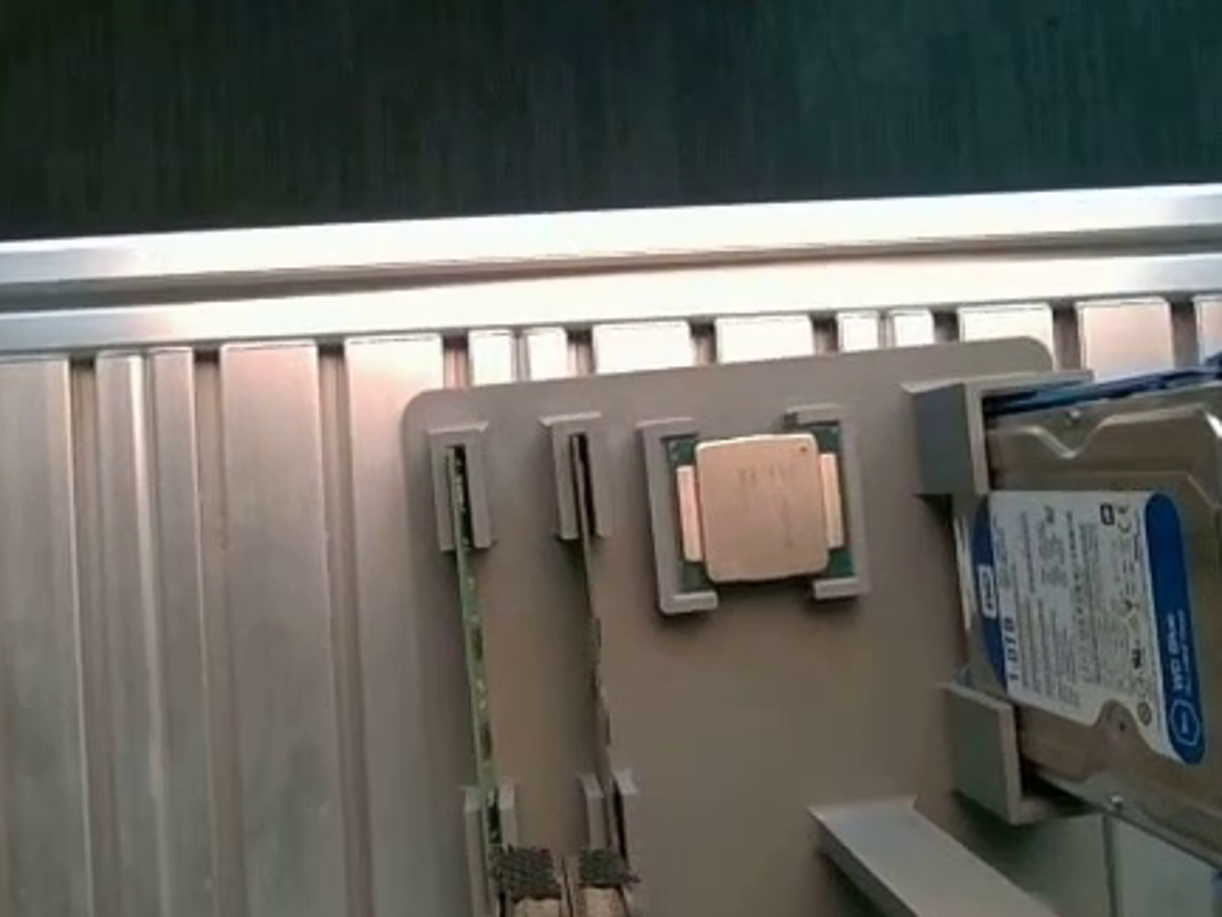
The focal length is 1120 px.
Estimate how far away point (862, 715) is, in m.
0.35
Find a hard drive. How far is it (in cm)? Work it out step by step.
Pixel: (1203, 675)
Edge pixels: (1175, 378), (1205, 860)
Size in pixels = √((1205 − 1175)² + (860 − 378)²) = 483 px
Physical size ≈ 10.3 cm
Distance = focal length × physical size / size in pixels = 1120 × 10.3 / 483 = 23.9 cm
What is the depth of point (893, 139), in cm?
125.6
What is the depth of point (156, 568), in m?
0.35
